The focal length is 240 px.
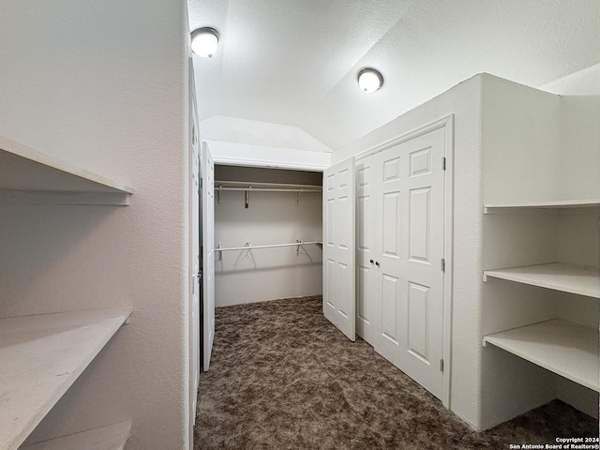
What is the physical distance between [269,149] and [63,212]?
2.49 m

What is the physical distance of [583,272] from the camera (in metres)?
1.42

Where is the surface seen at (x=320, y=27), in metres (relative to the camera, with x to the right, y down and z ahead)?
(0.14, -1.40, 1.72)

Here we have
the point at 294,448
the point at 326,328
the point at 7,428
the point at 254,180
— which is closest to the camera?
the point at 7,428

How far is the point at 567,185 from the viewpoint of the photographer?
5.29 feet

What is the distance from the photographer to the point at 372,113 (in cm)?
249

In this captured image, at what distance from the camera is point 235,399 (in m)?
1.74

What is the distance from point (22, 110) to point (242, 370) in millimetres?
2122

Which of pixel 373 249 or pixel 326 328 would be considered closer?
pixel 373 249

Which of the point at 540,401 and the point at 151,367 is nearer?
the point at 151,367

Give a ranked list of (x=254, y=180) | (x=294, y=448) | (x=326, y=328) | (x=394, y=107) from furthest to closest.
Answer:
(x=254, y=180) > (x=326, y=328) > (x=394, y=107) > (x=294, y=448)

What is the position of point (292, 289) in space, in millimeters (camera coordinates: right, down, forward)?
(-133, 1074, 4039)

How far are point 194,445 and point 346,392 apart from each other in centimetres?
104

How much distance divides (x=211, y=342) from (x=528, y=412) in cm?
247

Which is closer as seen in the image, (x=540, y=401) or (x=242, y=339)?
(x=540, y=401)

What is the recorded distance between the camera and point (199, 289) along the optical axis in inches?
79.3

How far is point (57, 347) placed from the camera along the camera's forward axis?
2.02ft

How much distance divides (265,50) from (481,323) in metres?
2.44

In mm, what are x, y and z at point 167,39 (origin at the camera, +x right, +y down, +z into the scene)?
(-507, -707, 922)

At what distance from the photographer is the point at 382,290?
7.50 ft

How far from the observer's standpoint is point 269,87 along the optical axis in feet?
7.85

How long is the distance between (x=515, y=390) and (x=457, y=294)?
28.0 inches

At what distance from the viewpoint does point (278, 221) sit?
395 centimetres
